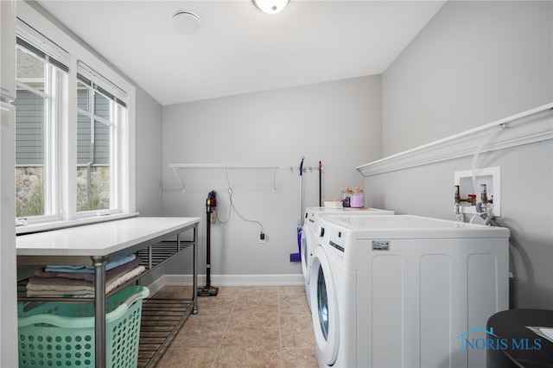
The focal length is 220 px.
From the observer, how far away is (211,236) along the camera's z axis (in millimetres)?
2635

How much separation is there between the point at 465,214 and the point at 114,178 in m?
2.72

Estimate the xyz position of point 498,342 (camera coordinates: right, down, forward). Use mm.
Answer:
(551, 393, 553)

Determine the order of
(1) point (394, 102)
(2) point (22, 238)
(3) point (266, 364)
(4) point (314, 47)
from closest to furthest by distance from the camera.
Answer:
1. (2) point (22, 238)
2. (3) point (266, 364)
3. (4) point (314, 47)
4. (1) point (394, 102)

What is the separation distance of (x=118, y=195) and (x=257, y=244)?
4.93ft

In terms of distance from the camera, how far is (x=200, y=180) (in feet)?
8.72

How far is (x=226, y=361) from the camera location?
1.47 m

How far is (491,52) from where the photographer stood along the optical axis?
1216mm

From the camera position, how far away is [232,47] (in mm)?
1779

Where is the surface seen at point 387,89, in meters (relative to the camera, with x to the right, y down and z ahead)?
(1.24, -1.06, 2.50)

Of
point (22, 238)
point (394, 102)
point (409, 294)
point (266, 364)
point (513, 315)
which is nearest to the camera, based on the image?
point (513, 315)

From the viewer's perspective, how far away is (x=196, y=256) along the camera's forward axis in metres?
2.02

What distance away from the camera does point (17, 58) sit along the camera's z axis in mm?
1248

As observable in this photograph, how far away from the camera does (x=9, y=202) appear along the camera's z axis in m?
0.66

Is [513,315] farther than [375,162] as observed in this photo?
No

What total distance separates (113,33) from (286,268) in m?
2.61

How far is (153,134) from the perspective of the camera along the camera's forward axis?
8.19ft

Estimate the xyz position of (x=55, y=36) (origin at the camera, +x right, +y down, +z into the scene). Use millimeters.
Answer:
(-1349, -900, 1364)

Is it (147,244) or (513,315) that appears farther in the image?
(147,244)

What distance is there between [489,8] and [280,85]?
5.77 feet

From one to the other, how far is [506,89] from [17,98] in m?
2.65

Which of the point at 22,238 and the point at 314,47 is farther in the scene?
the point at 314,47

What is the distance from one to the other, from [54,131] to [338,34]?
2.14 meters
